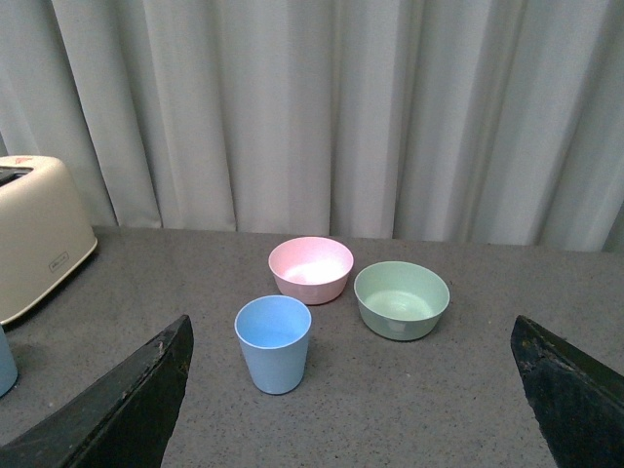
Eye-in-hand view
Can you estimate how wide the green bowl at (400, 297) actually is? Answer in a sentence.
From the image, the width of the green bowl at (400, 297) is estimated at 11.5 centimeters.
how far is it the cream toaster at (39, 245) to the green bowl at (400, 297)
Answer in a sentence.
The distance separating the cream toaster and the green bowl at (400, 297) is roughly 50.0 centimeters.
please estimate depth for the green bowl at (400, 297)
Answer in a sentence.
The picture puts the green bowl at (400, 297) at a depth of 53.7 centimeters.
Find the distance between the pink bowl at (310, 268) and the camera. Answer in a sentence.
The z-distance from the camera to the pink bowl at (310, 268) is 60.0 centimeters.
